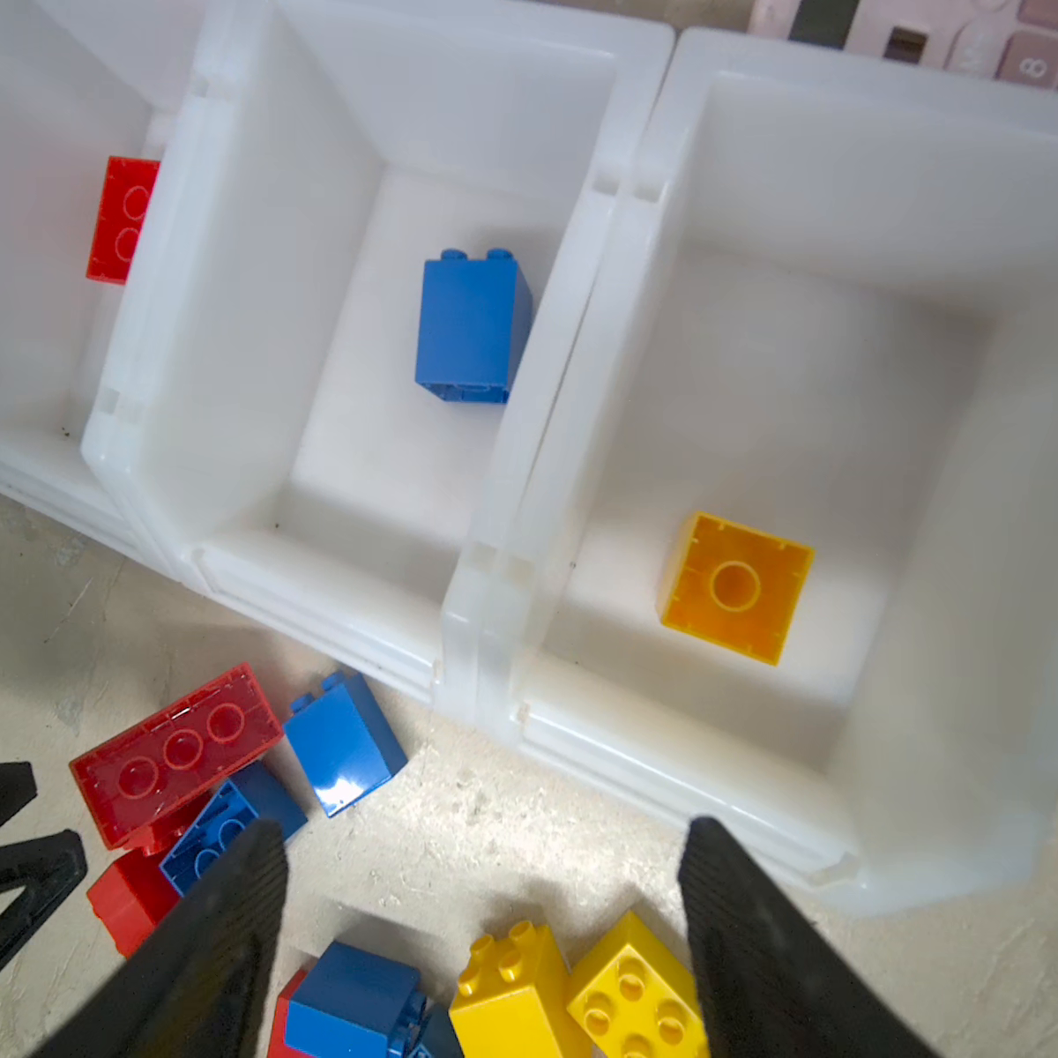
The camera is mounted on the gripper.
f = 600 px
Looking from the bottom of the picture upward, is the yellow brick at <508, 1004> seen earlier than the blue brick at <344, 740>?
yes

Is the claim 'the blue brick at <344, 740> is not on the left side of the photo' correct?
no

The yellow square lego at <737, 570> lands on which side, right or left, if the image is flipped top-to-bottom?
right

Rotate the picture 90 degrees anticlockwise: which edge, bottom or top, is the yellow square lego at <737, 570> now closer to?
top

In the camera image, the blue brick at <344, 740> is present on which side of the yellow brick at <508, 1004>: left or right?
left

